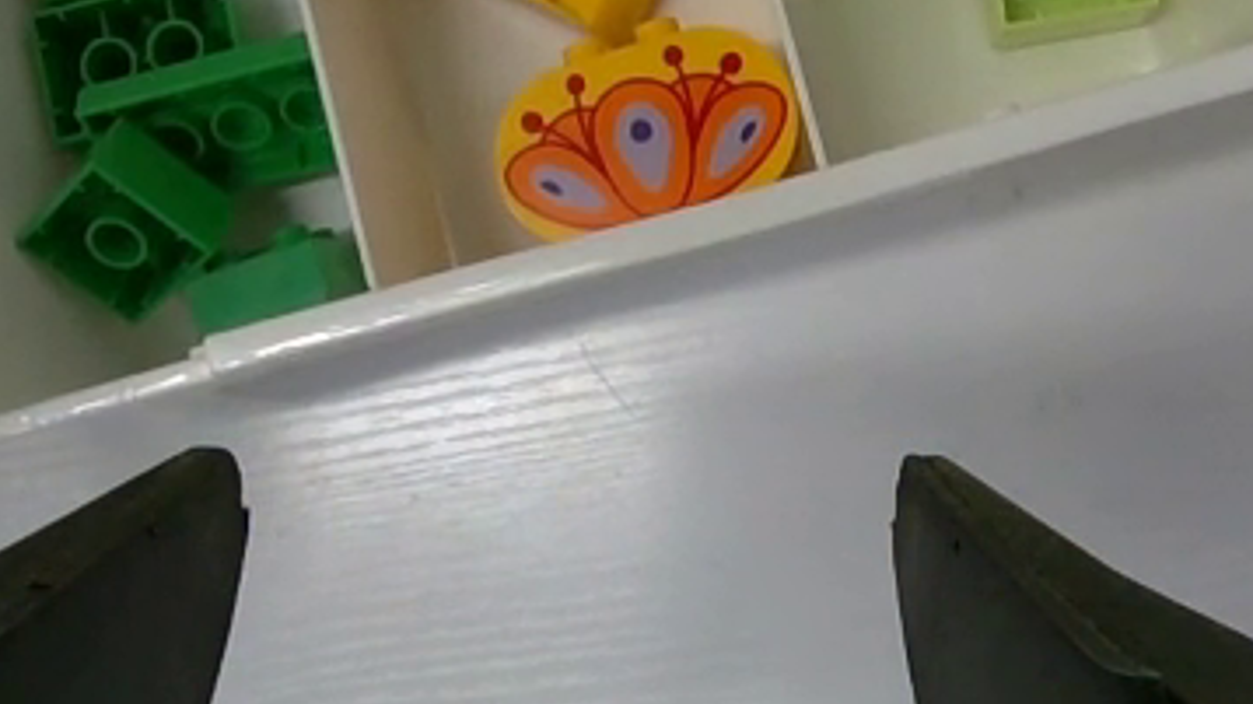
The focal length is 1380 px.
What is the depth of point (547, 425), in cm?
31.8
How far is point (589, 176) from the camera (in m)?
0.28
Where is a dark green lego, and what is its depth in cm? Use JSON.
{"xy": [138, 222], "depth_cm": 29.3}
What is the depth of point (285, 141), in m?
0.32
